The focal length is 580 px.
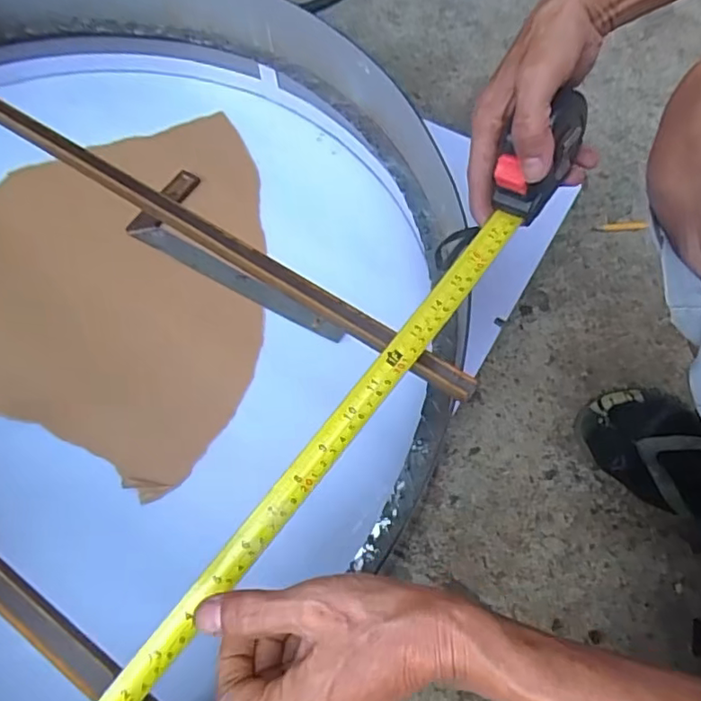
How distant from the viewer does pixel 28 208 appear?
710mm

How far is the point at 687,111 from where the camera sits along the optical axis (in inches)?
11.73

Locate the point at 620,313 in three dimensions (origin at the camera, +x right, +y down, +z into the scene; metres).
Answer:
(0.313, -0.043, 0.658)

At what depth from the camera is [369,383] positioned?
394 mm

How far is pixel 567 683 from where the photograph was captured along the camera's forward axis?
258 mm

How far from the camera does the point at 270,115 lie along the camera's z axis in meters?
0.803

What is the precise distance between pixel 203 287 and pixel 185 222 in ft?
0.607

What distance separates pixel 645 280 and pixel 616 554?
0.327 meters

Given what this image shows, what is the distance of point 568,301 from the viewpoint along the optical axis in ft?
2.194

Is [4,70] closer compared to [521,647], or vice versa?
[521,647]

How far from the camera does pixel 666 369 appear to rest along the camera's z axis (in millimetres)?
623

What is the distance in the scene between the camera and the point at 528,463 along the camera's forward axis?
0.583 meters

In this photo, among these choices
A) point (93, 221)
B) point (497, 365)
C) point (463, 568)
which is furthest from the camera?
point (93, 221)

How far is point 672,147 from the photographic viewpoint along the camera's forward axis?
31.0 cm

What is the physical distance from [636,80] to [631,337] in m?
0.435

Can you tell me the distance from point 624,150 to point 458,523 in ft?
1.811

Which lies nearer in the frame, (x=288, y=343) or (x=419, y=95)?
(x=288, y=343)

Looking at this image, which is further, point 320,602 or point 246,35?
point 246,35

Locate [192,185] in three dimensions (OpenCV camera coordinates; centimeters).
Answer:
(-19.4, -20.3, 74.2)

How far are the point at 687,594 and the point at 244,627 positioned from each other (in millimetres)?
441

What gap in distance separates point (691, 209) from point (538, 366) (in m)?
0.331

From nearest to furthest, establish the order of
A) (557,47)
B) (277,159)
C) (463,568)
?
(557,47) < (463,568) < (277,159)

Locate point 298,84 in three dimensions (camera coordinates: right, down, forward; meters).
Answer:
(-0.061, -0.324, 0.728)
